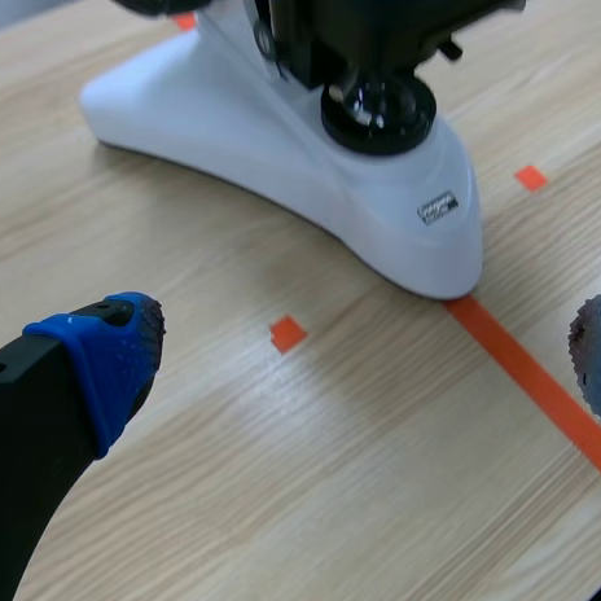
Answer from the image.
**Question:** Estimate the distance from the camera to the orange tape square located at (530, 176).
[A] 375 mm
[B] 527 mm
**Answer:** A

